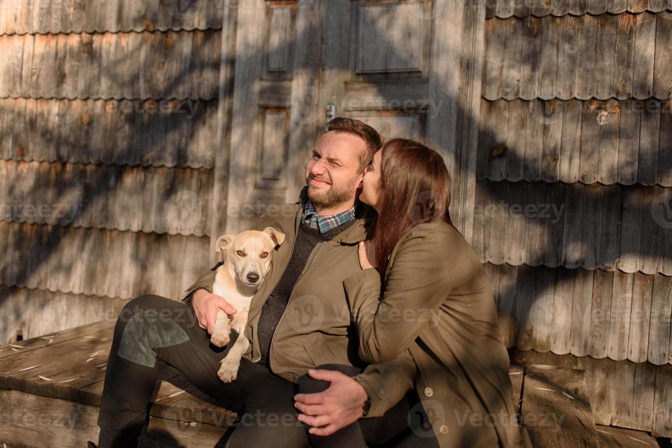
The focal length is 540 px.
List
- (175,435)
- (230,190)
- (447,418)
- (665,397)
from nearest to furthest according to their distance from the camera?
(447,418) < (175,435) < (665,397) < (230,190)

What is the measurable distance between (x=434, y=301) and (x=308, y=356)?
71 centimetres

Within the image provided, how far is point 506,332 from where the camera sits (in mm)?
4250

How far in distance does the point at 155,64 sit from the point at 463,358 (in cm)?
429

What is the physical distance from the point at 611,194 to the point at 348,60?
7.65 feet

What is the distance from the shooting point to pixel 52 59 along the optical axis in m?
5.57

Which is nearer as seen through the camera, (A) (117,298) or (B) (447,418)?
(B) (447,418)

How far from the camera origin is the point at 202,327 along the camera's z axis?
2.82 m

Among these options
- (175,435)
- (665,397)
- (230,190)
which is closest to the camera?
(175,435)

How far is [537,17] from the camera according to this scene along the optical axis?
4113mm

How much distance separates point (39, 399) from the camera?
136 inches

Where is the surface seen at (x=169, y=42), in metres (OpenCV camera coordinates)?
(-1.60, -1.74, 5.14)

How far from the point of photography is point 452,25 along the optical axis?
13.9 feet

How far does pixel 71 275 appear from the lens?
5.54 m

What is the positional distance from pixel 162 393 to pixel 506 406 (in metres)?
2.08

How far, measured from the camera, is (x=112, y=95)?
17.6ft

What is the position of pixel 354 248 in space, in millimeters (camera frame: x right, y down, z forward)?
(99, 130, 2797)

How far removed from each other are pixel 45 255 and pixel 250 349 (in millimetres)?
3805

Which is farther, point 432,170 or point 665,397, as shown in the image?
point 665,397

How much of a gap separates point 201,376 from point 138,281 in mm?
2845

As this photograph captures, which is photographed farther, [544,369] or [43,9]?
[43,9]

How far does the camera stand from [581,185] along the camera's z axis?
4051 mm

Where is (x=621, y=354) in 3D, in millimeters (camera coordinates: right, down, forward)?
(2116, 965, 3977)
